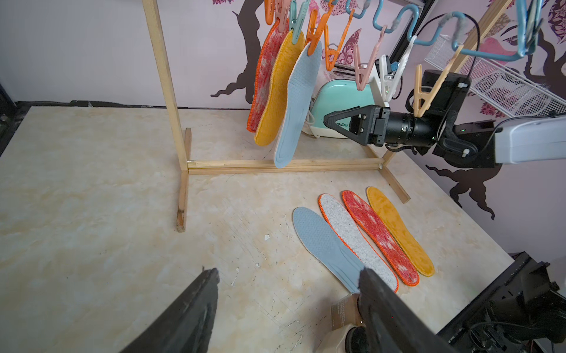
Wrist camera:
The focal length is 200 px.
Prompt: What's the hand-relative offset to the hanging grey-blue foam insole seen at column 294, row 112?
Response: Right 1.7 centimeters / up 1.0 centimeters / forward 30.9 centimeters

